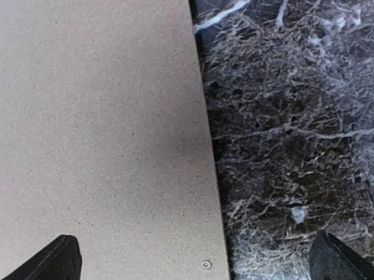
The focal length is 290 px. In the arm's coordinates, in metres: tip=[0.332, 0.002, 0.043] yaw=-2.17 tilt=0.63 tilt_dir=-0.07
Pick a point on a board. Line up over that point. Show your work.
Board: at (76, 100)
Going straight down, the gripper lands at: (218, 229)
Offset right in the picture ≈ -0.085 m
Offset up in the picture ≈ 0.063 m
Picture right, in the arm's axes = (cos(yaw), sin(yaw)) = (cos(-2.17), sin(-2.17)) = (-0.564, -0.826)
Picture up, in the arm's axes = (-sin(yaw), cos(yaw)) = (0.826, -0.564)
Move = offset right × picture right + offset up × picture up = -0.085 × (-0.564, -0.826) + 0.063 × (0.826, -0.564) = (0.100, 0.035) m
New position = tip + move = (0.332, 0.002) + (0.100, 0.035) = (0.432, 0.037) m
Length of the move = √(0.100² + 0.035²) = 0.106 m
Lined up before the move (within 0.02 m)? 0.106 ≥ 0.02, so no
